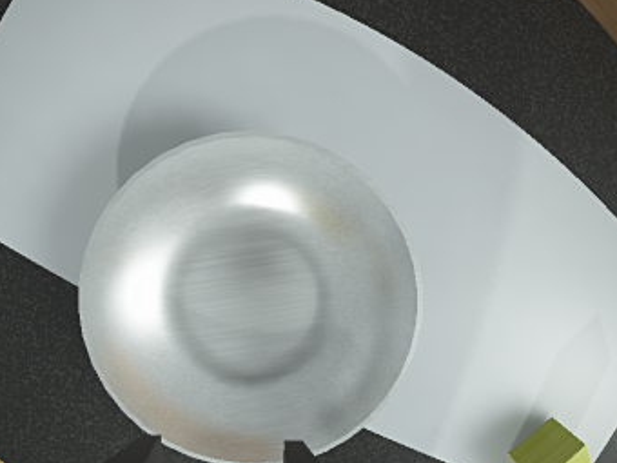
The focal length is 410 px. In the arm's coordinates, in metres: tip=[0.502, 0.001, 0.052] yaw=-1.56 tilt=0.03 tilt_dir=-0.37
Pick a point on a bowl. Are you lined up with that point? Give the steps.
Bowl: pixel (251, 298)
Going straight down, the gripper lands at: (247, 304)
Gap right in the image ≈ 0.002 m
Gap up in the image ≈ 0.003 m
Image right, in the arm's axes = (cos(yaw), sin(yaw)) = (cos(-1.56), sin(-1.56)) = (0.011, -1.000)
Image up, in the arm's axes = (-sin(yaw), cos(yaw)) = (1.000, 0.011)
Move = gap right · image right + gap up · image up = 0.002 · (0.011, -1.000) + 0.003 · (1.000, 0.011) = (0.003, -0.002) m
New position = tip + move = (0.502, 0.001) + (0.003, -0.002) = (0.505, -0.001) m
Distance to move = √(0.003² + (-0.002)²) = 0.004 m
Lined up (within 0.02 m)? 0.004 < 0.02, so yes
